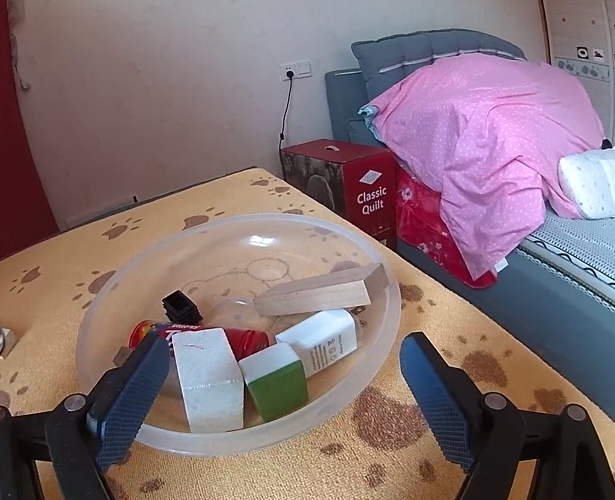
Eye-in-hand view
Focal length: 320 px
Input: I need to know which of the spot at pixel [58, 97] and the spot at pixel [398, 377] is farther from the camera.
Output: The spot at pixel [58, 97]
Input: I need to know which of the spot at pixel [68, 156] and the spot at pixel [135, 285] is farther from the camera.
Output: The spot at pixel [68, 156]
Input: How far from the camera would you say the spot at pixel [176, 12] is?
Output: Approximately 112.5 cm
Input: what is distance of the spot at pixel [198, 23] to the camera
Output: Approximately 119.6 cm
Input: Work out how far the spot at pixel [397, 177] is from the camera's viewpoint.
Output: Approximately 135.3 cm
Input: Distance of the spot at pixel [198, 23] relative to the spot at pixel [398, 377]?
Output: Approximately 165.2 cm
